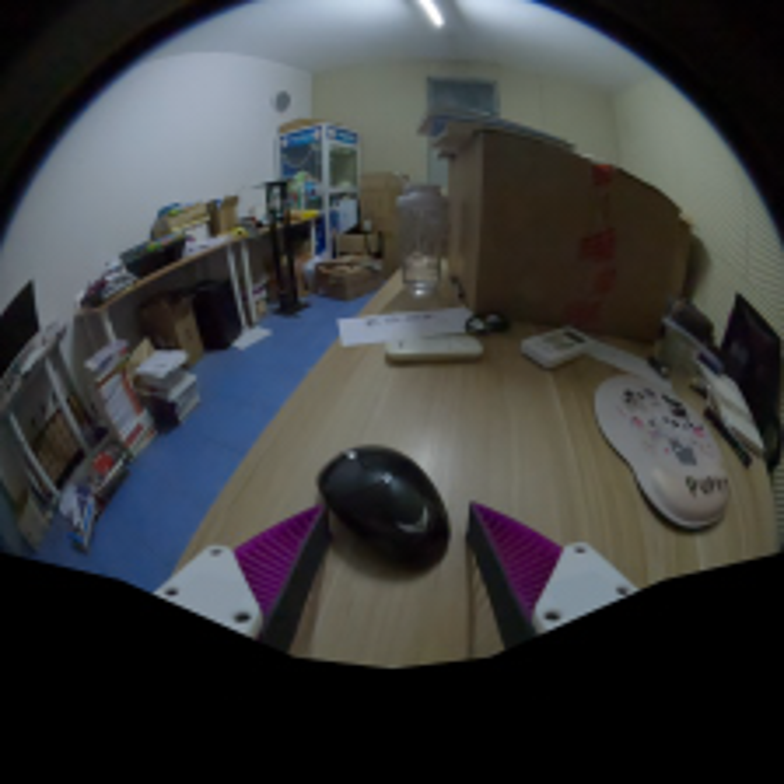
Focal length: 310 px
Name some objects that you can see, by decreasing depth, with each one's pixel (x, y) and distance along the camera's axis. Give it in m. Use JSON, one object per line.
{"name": "brown cardboard box", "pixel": [344, 243], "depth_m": 2.832}
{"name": "brown cardboard box", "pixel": [379, 190], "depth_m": 2.690}
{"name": "brown cardboard box", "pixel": [348, 278], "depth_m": 2.413}
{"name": "brown cardboard box", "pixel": [222, 218], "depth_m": 1.822}
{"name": "brown cardboard box", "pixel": [169, 323], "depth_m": 1.526}
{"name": "clear plastic jar", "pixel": [421, 208], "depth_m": 0.468}
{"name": "white paper sheet", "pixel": [390, 327], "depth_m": 0.451}
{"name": "brown cardboard box", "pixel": [540, 232], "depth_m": 0.377}
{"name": "white electronic device", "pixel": [411, 348], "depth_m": 0.375}
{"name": "white electronic device", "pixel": [554, 348], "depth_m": 0.369}
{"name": "black computer mouse", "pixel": [386, 498], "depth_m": 0.182}
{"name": "white electronic device", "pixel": [211, 586], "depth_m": 0.071}

